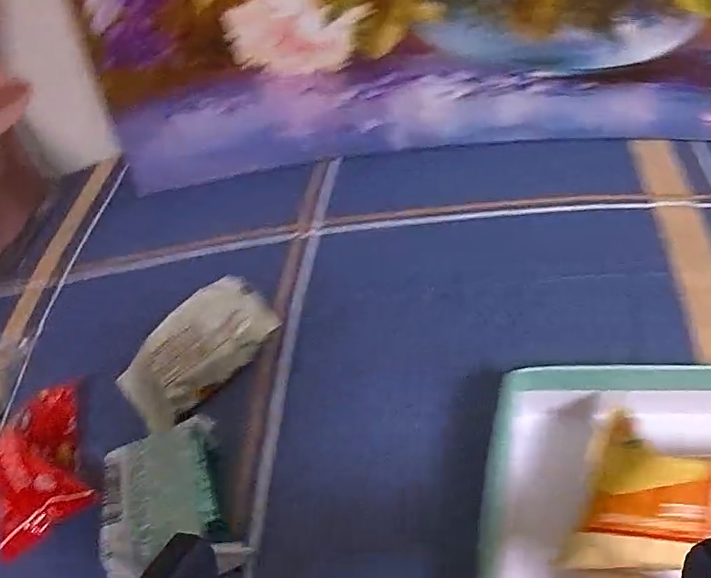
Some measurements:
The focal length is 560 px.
(1) How long would a straight line from the spot at x=523, y=481 to the spot at x=178, y=324 be? Use m.
Solution: Estimated: 0.187 m.
(2) Need depth of the spot at x=649, y=339 from the camera. Use m.
Solution: 0.226 m or so.
(3) Estimate depth: the spot at x=178, y=324. Use m.
Solution: Somewhere near 0.283 m.
(4) Estimate the true distance between the spot at x=649, y=339 and the spot at x=181, y=501. Use m.
Solution: That's roughly 0.213 m.
(5) Give an estimate of the distance between the spot at x=361, y=516 and the spot at x=150, y=508. Use m.
Solution: approx 0.087 m
(6) In this picture, how far from the camera is the spot at x=181, y=501? Use m.
Solution: It's 0.206 m away.
(7) Find out if the spot at x=150, y=508 is farther than 0.4 m from the camera
Solution: no
(8) How far into the scene is the spot at x=361, y=516, counting from the camera? Use m.
Solution: 0.209 m.
